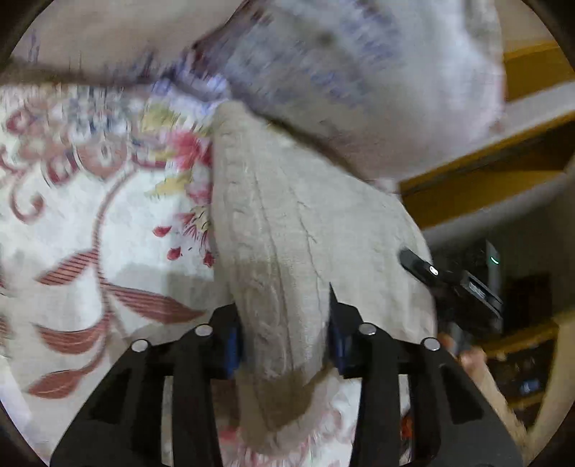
By my estimate, the floral bedsheet at (90, 223) is 9.7 cm from the camera.
From the viewpoint of this photo, point (169, 143) is 14.4 cm away.
The distance from the camera to point (148, 426) is 4.5 cm.
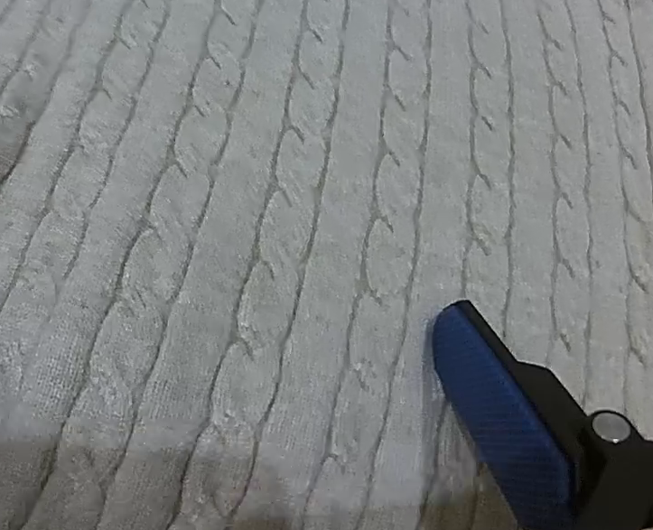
By my estimate, the sweater at (596, 229) is 13.9 cm from the camera.
From the viewpoint of this photo, point (182, 369) is 10.9 cm away.
The distance from the camera to point (597, 57) is 16.4 cm.
